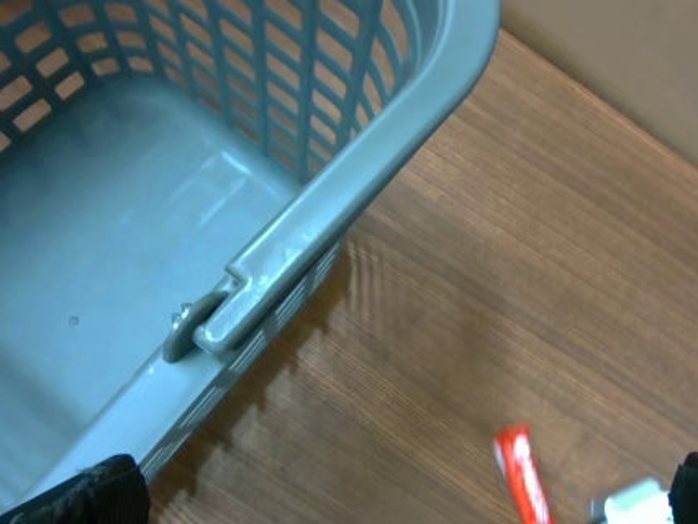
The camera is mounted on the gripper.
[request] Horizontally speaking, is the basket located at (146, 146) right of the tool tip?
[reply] nope
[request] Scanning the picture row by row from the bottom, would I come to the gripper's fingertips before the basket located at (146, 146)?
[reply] yep
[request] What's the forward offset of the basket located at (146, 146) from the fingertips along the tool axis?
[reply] 13.5 in
